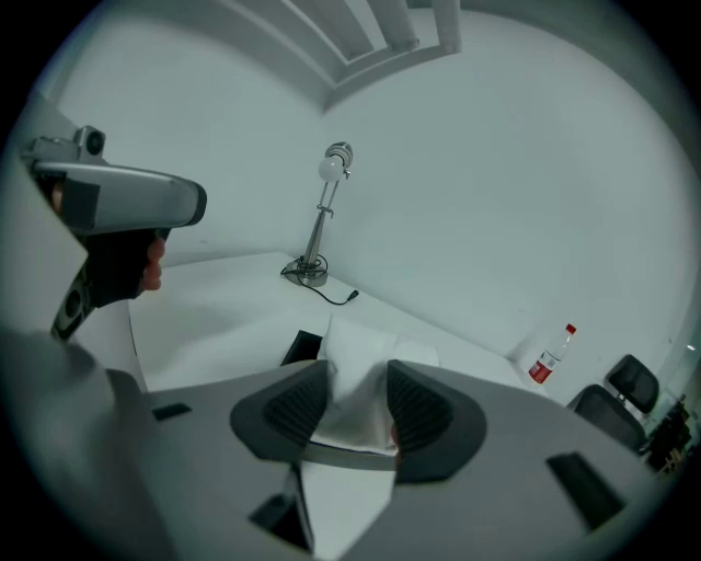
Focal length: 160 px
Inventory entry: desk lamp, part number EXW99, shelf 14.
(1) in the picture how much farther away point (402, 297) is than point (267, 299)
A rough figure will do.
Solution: I'd say 0.18 m.
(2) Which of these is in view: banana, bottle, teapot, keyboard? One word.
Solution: Bottle
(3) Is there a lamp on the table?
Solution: Yes, there is a lamp on the table.
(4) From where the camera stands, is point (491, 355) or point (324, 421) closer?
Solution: Point (324, 421), it seems.
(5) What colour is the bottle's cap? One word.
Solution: Red
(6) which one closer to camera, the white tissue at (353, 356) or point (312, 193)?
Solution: Going with the white tissue at (353, 356).
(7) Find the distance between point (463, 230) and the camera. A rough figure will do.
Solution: I'd estimate 0.44 m.
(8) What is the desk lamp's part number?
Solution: The desk lamp's part number is EXW99.
